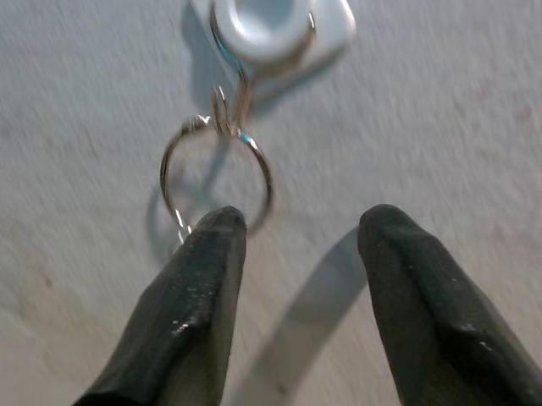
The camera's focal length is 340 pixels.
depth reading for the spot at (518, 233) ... 10.2 centimeters
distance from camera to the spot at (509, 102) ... 9.6 centimeters
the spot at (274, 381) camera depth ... 14.6 centimeters
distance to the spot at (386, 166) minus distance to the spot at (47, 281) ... -6.3 centimeters
